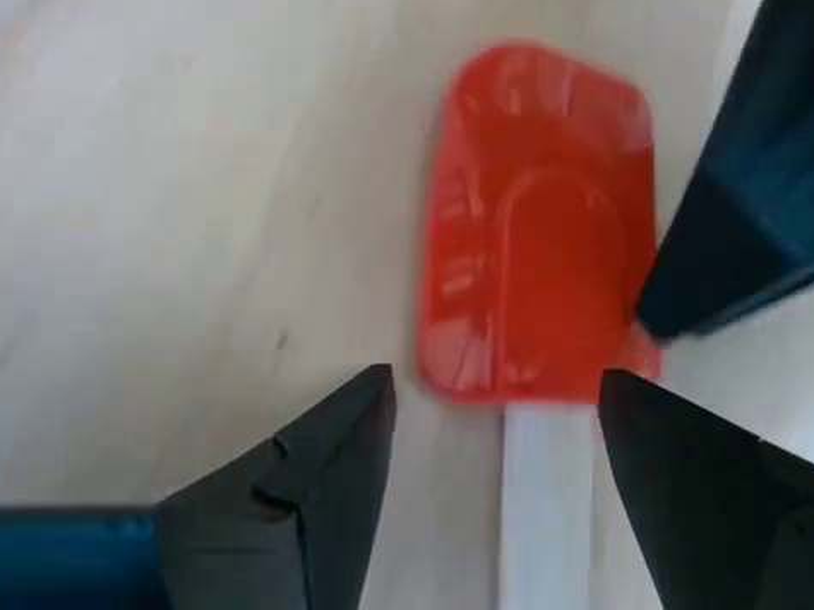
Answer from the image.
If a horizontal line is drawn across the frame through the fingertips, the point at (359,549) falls below it.
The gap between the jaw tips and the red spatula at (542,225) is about 44 mm.
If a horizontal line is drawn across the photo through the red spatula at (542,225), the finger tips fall below it.
